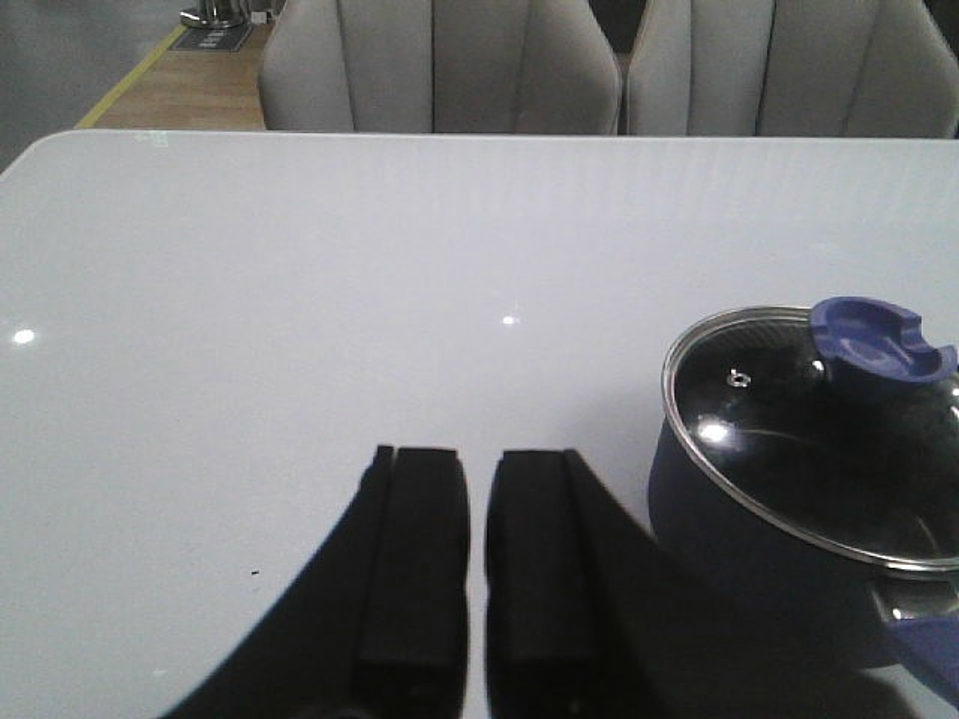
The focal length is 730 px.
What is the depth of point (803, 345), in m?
0.397
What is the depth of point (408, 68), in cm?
106.7
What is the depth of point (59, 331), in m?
0.524
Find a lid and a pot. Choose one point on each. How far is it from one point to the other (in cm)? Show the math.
Lid: at (817, 412), depth ≈ 33.6 cm
Pot: at (757, 397), depth ≈ 35.1 cm
Gap in the image plane ≈ 2.2 cm
Depth gap = 35.1 − 33.6 = 1.5 cm
Straight-line distance = √(gap in the image plane² + depth gap²) = √(2.2² + 1.5²) = 2.7 cm
